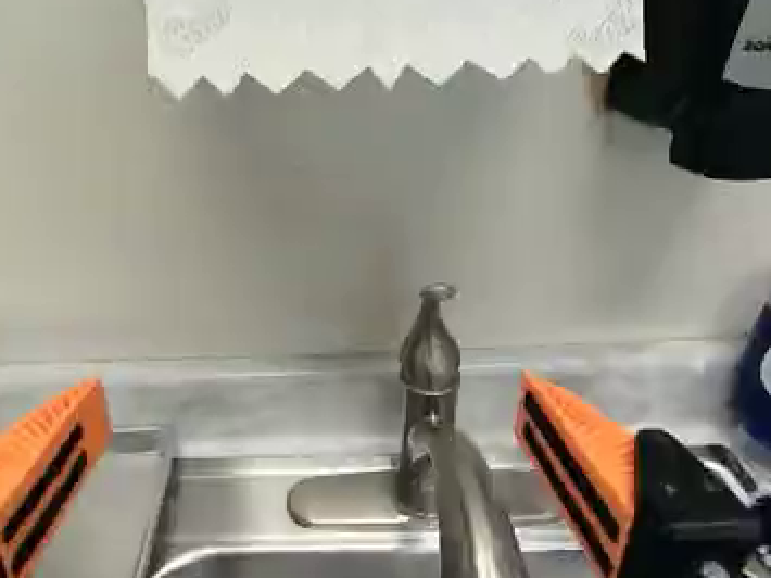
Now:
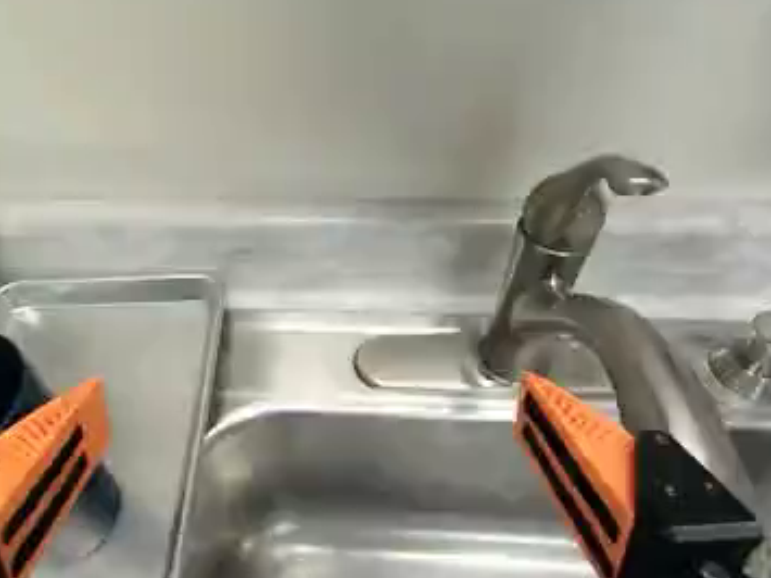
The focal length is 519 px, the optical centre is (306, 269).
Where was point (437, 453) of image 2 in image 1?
out of view
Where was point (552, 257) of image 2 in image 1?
[425, 396]
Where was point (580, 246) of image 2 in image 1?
[442, 382]
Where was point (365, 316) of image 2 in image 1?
[299, 459]
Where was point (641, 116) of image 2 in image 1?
[499, 281]
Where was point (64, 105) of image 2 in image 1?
[45, 288]
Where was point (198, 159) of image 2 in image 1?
[153, 327]
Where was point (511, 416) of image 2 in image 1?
[428, 547]
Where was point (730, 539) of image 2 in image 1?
on the gripper
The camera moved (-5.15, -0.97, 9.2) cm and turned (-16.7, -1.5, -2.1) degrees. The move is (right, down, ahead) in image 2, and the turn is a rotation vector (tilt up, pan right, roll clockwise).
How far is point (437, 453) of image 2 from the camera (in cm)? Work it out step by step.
In image 1: out of view, so can't triangulate
Depth by eye ≈ 45.9 cm
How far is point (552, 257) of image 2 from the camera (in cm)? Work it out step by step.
In image 1: (425, 396)
Lens distortion: small
Without the rotation = (425, 396) rotated by (16.7, 1.5, 2.1) degrees = (434, 247)
Shift in x = 434 - 552 = -118 px
Pixels from centre = 434 - 306 = 128 px
Depth = (focal length · move right - pixels from centre · move ahead) / shift = (519 · (-5.15) - 128 · 9.2) / (-118) = (-2672.85 - 1177.6) / (-118) = -3850.45 / (-118) = 32.6 cm
